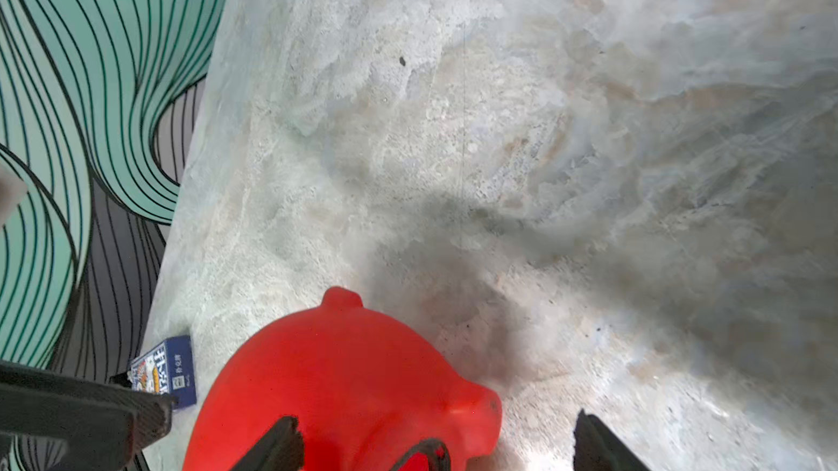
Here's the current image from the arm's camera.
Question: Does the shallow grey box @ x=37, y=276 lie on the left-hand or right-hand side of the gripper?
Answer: I don't see a shallow grey box.

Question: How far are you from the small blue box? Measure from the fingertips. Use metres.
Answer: 0.331 m

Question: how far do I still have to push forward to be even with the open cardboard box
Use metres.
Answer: This photo doesn't show any open cardboard box.

